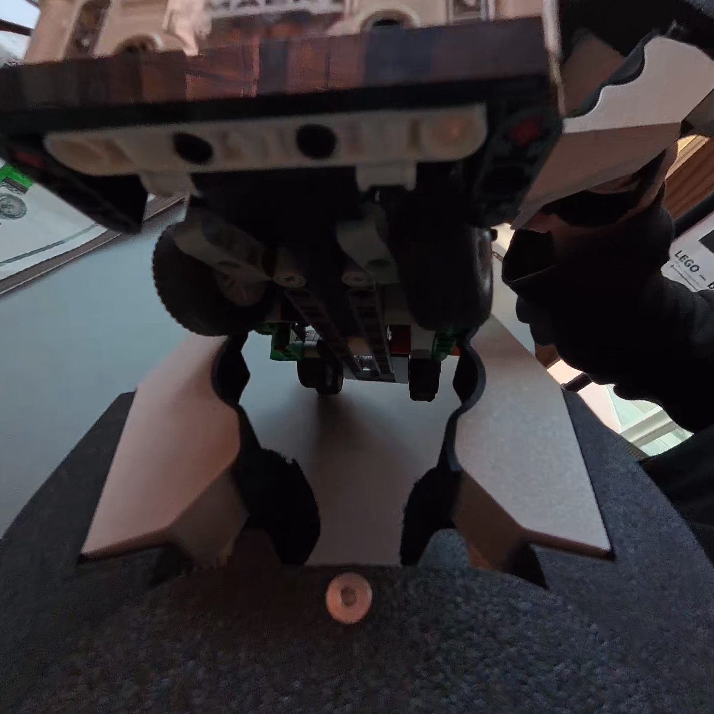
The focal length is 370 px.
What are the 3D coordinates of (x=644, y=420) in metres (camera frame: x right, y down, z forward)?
(1.665, 0.353, 2.205)

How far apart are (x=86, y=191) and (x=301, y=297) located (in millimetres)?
44

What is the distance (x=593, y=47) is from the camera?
0.455 ft

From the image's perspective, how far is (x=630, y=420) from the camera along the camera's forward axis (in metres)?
2.444

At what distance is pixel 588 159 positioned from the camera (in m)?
0.099

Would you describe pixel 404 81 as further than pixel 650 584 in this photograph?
No

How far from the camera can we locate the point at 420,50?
3.7 cm

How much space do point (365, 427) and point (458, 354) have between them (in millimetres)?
98

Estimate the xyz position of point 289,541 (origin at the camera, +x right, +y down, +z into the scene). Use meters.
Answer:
(-0.028, 0.076, 0.161)

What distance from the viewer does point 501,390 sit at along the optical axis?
91 millimetres

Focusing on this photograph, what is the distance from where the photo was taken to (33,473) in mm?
136

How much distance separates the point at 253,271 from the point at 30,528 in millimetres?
57

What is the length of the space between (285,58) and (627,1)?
166 mm

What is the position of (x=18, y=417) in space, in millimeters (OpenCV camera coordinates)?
(-129, 22, 144)

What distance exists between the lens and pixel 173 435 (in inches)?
3.10

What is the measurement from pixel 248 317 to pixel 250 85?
0.189 ft

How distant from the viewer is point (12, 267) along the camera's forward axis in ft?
0.565

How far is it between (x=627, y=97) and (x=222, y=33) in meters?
0.114

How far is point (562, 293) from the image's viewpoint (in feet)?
0.846
